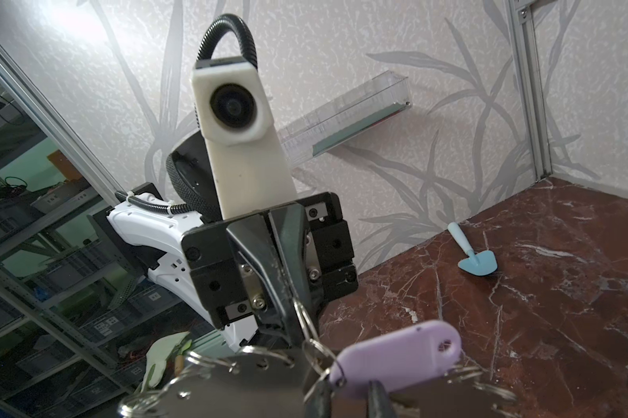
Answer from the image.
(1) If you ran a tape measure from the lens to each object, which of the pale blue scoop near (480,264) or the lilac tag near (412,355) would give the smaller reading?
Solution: the lilac tag
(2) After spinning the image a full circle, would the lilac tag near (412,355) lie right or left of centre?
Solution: right
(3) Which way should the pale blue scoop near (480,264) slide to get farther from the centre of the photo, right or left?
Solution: right
